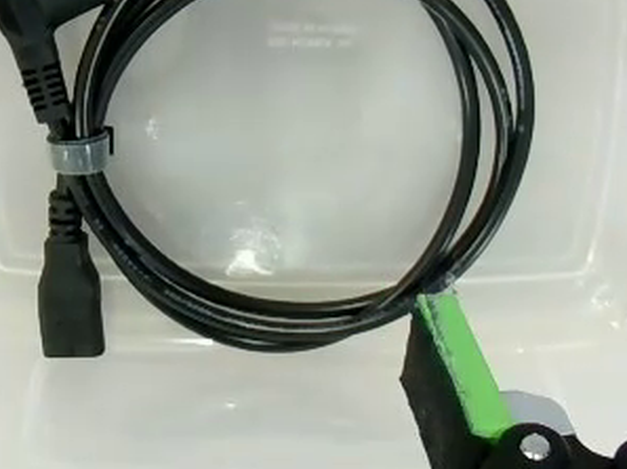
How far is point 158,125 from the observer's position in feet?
0.85

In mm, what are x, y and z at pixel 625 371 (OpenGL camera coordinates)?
(126, -55, -285)

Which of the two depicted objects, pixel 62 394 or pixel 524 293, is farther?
pixel 524 293

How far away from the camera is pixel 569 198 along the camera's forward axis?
289mm

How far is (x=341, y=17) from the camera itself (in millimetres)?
250

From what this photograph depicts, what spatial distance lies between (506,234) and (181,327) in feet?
0.43

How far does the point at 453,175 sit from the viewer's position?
277mm

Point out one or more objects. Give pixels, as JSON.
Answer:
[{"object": "coiled black power cable", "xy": [76, 146]}]

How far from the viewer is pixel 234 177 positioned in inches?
10.57

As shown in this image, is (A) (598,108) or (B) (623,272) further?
(B) (623,272)

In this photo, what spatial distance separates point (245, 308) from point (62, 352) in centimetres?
6.9

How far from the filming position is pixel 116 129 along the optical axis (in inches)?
10.09

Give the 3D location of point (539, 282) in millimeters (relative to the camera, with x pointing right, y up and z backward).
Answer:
(93, -20, -303)

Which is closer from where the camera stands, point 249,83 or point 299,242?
point 249,83

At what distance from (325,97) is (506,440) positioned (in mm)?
174

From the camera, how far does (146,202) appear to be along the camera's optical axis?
26.9 cm

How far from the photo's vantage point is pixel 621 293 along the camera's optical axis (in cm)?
30.7

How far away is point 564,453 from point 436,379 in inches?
1.16
